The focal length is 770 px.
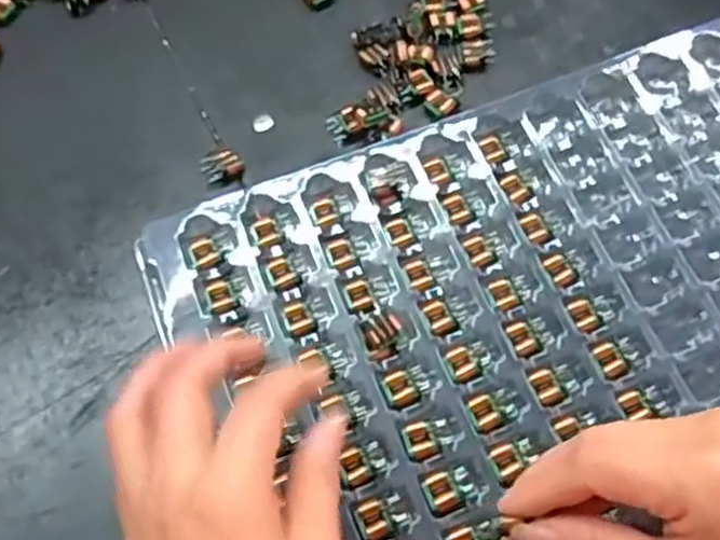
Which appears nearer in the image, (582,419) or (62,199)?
(582,419)

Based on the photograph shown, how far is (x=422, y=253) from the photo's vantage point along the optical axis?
0.368 m

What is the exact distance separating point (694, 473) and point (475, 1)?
29.4 centimetres

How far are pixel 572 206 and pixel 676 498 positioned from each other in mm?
174

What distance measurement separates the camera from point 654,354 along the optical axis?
33.9 cm

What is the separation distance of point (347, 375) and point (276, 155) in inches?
5.12

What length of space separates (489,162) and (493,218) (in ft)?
0.098

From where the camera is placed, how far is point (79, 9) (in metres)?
0.444

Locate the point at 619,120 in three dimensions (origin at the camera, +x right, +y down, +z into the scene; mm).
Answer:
(132, -77, 390)

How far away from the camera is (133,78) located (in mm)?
433

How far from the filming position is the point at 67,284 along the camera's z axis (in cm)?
38.1

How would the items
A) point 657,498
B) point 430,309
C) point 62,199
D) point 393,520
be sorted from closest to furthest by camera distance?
point 657,498, point 393,520, point 430,309, point 62,199

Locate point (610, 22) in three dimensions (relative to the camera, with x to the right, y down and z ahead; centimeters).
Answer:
(14.1, -14.0, 43.0)

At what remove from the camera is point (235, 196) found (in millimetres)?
376

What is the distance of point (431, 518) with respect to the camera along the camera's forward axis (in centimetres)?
31.5

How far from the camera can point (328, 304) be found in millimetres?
360

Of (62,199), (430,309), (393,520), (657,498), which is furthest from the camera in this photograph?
(62,199)

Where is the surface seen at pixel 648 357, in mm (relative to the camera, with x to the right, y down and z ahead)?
(128, 39, 341)

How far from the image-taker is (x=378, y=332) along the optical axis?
34.9 centimetres

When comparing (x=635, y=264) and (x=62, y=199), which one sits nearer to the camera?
(x=635, y=264)

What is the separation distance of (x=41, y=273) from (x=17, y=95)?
0.113 m

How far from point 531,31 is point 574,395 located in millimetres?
212

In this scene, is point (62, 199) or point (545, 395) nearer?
point (545, 395)
